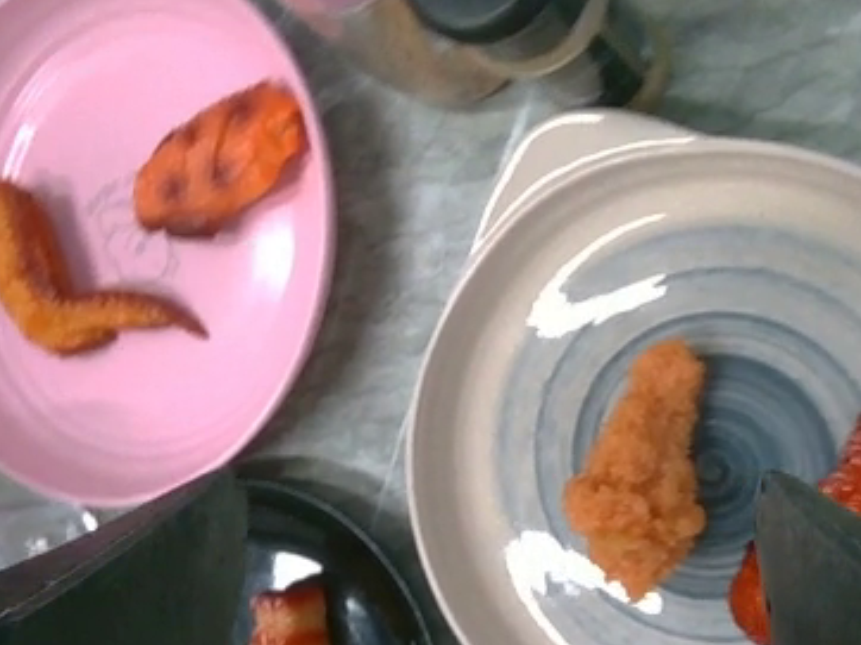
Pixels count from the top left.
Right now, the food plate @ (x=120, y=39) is 0.291 meters from the gripper tips.
